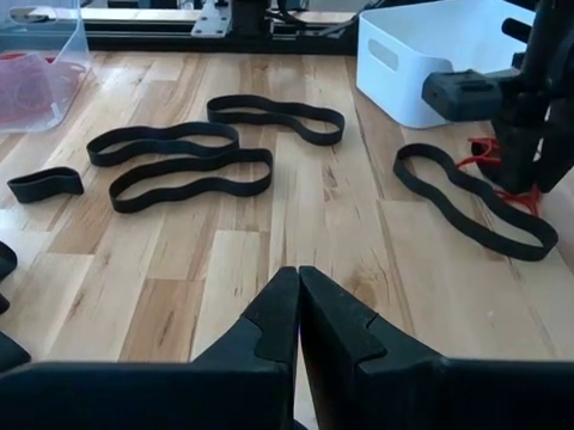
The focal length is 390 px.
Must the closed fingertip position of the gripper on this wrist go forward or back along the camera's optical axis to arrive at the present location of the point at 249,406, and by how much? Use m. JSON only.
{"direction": "back", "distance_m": 0.075}

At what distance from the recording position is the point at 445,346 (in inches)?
9.61

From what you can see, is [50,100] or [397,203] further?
[50,100]

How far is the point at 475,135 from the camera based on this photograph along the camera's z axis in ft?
1.363

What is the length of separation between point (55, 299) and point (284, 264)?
0.160 metres

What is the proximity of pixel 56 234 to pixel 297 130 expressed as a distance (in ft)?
0.805

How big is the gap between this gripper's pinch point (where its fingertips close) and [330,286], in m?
0.020

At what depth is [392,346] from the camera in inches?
2.47

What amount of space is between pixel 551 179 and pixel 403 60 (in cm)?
17.1

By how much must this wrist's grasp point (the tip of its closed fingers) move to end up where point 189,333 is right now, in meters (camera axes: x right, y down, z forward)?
(-0.066, 0.056, 0.132)

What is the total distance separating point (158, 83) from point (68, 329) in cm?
34.1

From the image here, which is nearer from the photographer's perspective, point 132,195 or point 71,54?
point 132,195

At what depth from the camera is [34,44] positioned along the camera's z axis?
1.684ft

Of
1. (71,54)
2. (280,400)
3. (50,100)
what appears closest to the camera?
(280,400)

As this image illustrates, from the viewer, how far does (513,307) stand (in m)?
0.266

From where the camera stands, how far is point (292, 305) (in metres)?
0.079

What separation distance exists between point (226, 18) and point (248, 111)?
0.239m

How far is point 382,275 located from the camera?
28.1 centimetres

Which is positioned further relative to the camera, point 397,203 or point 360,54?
point 360,54

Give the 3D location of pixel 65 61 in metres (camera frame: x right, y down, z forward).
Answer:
(-0.246, -0.170, 0.414)

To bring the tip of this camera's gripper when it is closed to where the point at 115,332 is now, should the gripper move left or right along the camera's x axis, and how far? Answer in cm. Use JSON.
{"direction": "left", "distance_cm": 11.4}

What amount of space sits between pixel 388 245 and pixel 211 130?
0.696 feet

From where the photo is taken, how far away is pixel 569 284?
28.2 centimetres

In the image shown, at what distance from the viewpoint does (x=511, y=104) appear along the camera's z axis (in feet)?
0.915

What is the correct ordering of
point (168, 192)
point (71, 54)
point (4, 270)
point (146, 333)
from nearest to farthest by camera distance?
1. point (146, 333)
2. point (4, 270)
3. point (168, 192)
4. point (71, 54)

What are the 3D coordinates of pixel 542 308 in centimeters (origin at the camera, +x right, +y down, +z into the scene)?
(17.1, 6.3, 26.7)

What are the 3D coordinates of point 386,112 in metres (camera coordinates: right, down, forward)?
(0.111, -0.115, 0.442)
